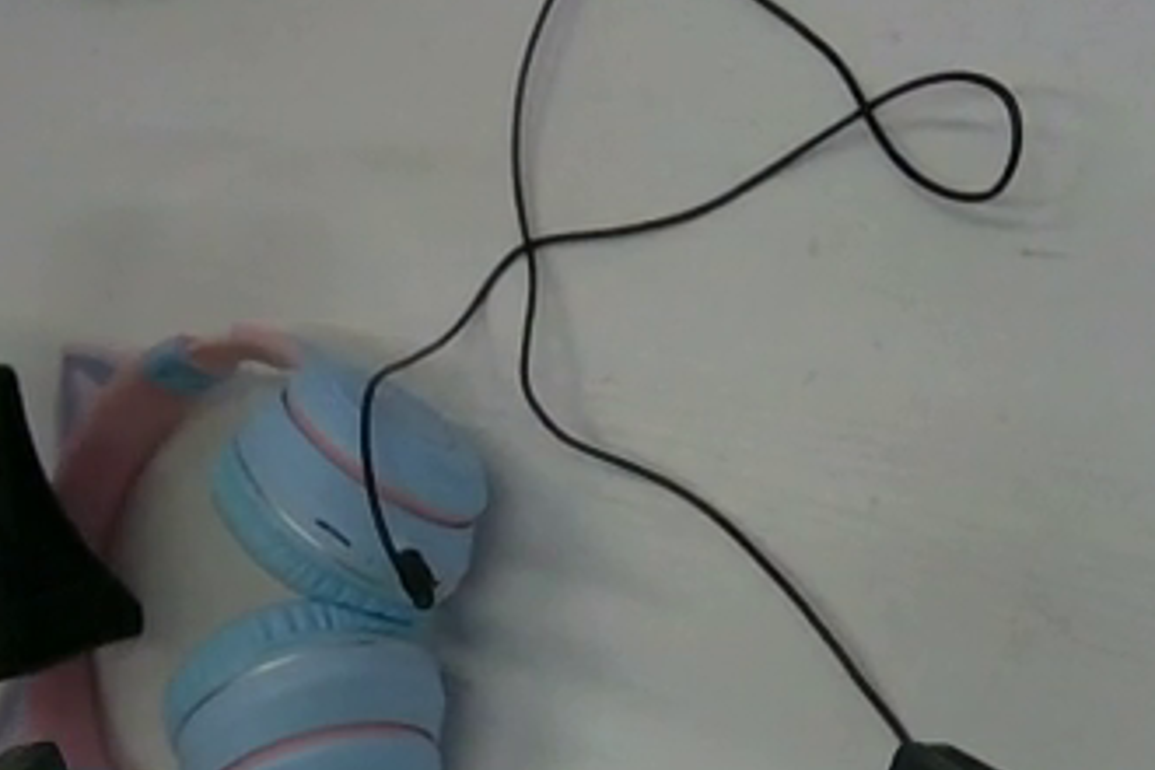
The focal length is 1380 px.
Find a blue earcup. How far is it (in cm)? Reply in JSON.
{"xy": [306, 708], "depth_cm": 37.1}
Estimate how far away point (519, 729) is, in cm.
41.1
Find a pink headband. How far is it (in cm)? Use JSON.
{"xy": [148, 400], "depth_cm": 51.6}
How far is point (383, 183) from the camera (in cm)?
48.1
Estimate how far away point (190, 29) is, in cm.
55.2
